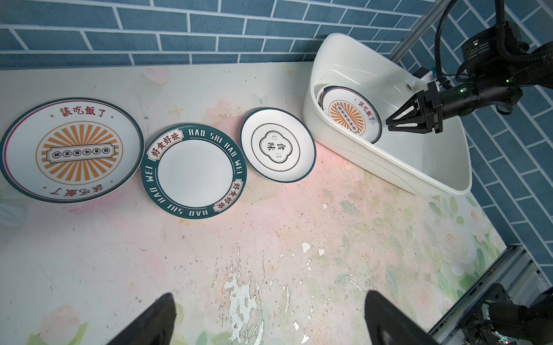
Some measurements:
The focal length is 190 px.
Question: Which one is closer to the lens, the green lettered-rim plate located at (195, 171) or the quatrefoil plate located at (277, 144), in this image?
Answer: The green lettered-rim plate.

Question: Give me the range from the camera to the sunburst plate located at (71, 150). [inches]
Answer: Around 12.3 inches.

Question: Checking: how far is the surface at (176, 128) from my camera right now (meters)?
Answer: Around 0.372 meters.

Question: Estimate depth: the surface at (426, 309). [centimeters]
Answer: Around 42.1 centimeters.

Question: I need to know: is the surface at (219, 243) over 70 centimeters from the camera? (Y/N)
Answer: N.

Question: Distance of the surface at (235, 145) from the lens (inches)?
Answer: Around 15.5 inches.

